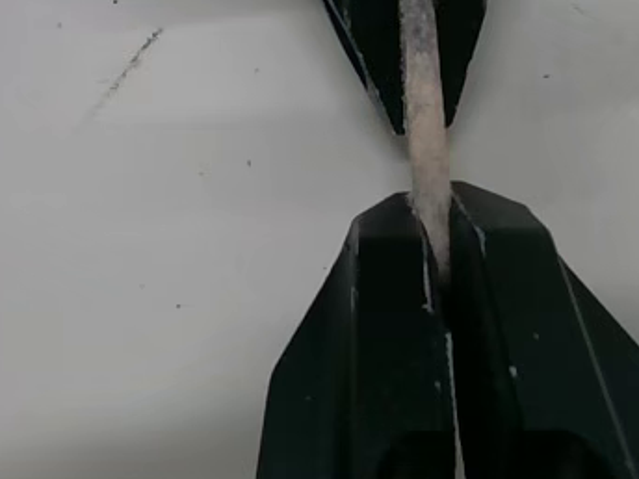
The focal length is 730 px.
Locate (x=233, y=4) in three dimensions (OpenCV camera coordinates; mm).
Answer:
(-15, -42, 126)

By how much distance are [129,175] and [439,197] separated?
0.053 metres

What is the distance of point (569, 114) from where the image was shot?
0.387 ft

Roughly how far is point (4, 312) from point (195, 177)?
0.035m

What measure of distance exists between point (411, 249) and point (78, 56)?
0.078m

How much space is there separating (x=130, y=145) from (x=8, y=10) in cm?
3.6

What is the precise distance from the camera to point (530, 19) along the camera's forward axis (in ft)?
0.405

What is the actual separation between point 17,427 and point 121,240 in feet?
0.098

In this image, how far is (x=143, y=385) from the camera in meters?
0.109

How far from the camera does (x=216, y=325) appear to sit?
0.363 feet

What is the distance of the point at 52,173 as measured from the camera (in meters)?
0.119

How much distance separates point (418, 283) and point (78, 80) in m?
0.079

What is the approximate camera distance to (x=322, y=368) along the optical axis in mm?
68

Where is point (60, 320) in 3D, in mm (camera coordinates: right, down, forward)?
(-39, 12, 112)

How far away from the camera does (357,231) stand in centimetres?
8.0

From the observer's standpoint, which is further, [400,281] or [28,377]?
[28,377]

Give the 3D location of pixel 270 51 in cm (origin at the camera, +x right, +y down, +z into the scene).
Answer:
(-0.9, -3.3, 12.3)

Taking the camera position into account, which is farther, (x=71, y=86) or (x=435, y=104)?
(x=71, y=86)

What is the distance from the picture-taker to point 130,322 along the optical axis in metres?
0.111

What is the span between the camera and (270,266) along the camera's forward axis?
113 mm

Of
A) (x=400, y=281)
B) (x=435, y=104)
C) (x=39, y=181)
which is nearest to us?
(x=400, y=281)

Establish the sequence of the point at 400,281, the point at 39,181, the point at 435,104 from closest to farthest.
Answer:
the point at 400,281
the point at 435,104
the point at 39,181

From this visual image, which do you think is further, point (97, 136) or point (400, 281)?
point (97, 136)
